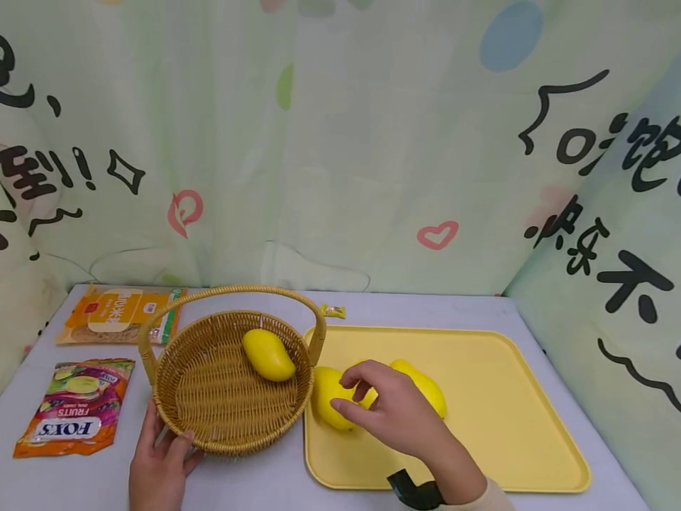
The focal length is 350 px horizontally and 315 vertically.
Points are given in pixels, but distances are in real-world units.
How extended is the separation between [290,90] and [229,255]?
376mm

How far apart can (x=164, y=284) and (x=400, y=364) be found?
1.719 ft

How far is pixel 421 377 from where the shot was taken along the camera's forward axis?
1.992 feet

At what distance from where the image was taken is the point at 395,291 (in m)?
0.84

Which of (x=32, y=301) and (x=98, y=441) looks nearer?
(x=98, y=441)

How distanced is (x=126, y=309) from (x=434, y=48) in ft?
2.31

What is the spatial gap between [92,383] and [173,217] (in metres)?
0.34

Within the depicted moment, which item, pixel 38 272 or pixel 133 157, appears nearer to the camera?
pixel 133 157

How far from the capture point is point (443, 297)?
87.1 centimetres

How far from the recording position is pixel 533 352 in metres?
0.77

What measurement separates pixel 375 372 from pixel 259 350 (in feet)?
0.81

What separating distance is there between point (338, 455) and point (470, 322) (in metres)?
0.44

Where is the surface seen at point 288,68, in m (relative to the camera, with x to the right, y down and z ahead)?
(-0.074, -0.294, 0.483)

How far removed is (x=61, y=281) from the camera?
634mm

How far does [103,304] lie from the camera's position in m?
0.63

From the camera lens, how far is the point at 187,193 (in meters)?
0.63

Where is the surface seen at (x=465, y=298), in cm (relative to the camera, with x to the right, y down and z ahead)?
(28.9, 11.3, 86.5)

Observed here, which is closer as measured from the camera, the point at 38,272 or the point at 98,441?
the point at 98,441

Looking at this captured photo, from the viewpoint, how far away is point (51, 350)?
0.57m

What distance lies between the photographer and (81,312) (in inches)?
24.22

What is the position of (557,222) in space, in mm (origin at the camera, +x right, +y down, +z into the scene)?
(428, -72, 762)
